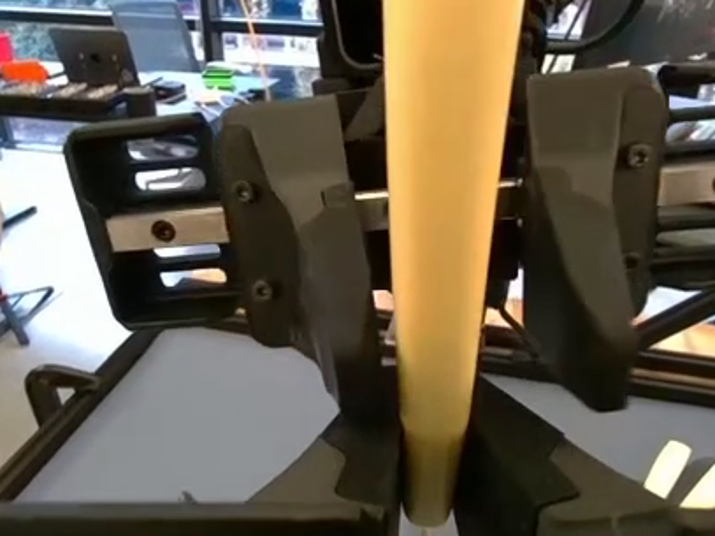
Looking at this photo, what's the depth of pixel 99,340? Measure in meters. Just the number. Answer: 2.158
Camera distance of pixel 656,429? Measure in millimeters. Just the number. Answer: 591
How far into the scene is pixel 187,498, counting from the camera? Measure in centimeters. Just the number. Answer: 49.7
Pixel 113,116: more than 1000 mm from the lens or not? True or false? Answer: true
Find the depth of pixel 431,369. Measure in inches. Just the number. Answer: 2.9
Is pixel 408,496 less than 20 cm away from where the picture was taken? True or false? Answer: true
